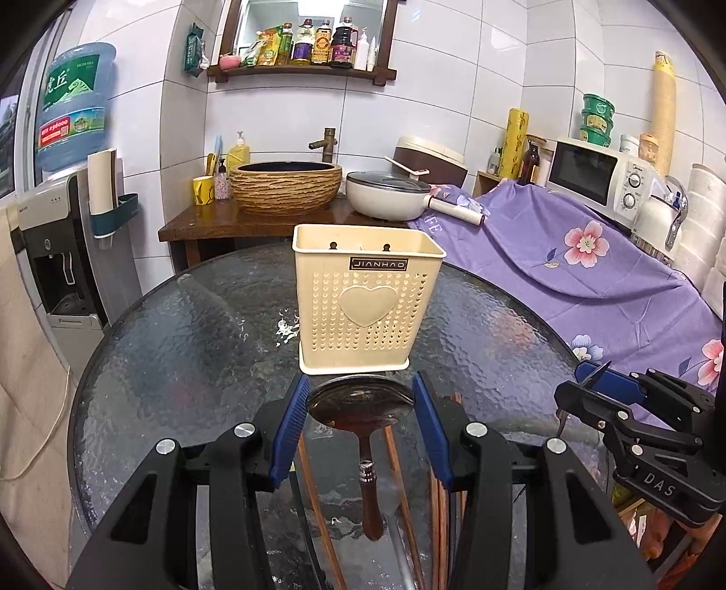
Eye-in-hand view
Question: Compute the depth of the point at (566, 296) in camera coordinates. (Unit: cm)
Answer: 63.8

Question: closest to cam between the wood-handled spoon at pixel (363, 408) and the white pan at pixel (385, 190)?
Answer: wood-handled spoon

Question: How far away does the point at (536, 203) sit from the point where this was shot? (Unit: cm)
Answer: 84.3

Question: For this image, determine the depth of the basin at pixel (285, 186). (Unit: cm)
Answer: 71.8

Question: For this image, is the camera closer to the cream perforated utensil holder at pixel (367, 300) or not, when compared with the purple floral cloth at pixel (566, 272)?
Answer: Yes.

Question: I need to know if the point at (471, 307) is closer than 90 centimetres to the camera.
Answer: Yes.

